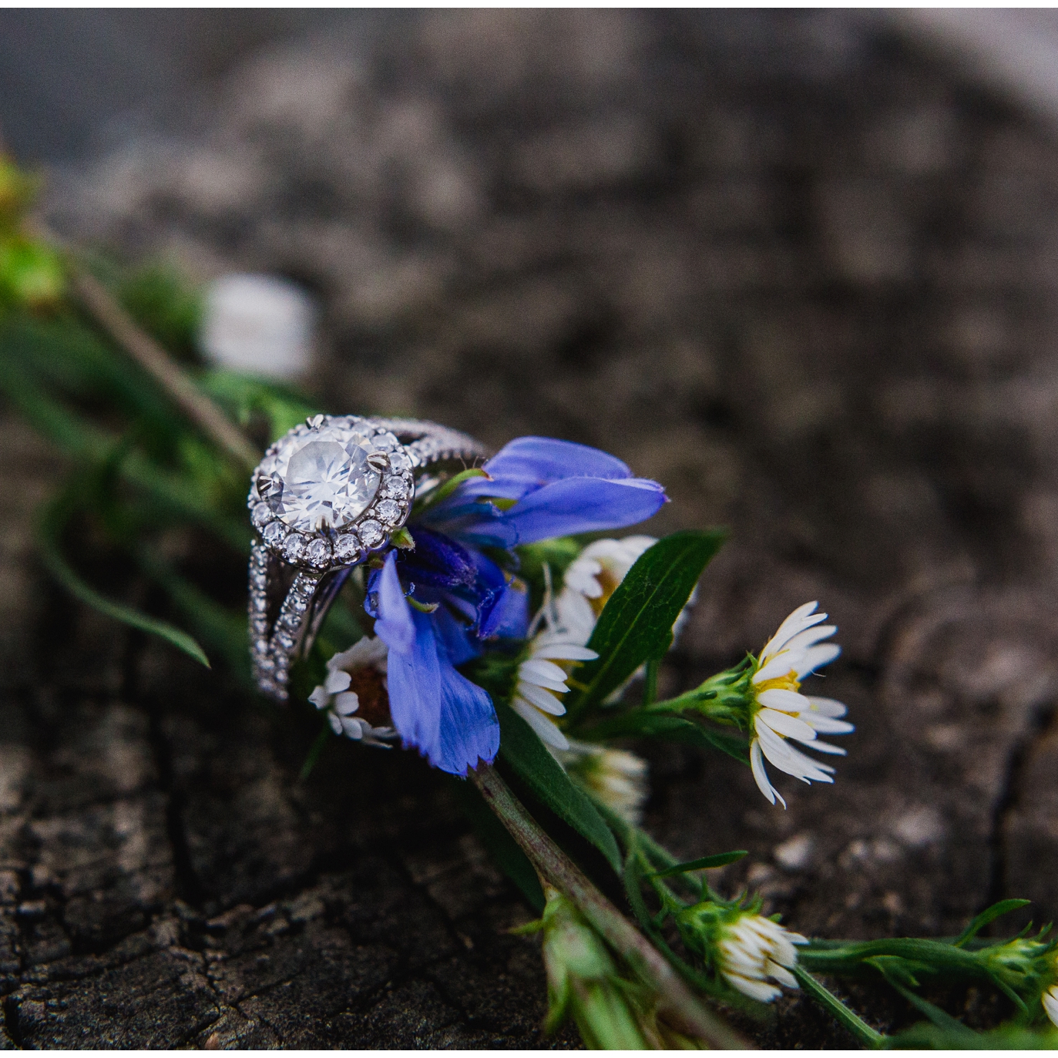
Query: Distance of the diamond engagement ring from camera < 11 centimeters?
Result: Yes.
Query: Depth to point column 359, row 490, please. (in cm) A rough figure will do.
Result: Around 7 centimeters.
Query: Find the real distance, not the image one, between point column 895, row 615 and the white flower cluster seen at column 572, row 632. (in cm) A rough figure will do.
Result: Around 5 centimeters.
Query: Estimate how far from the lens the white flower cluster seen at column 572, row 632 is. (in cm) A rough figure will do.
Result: Around 8 centimeters.
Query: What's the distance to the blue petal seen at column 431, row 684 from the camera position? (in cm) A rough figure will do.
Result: Around 7 centimeters.
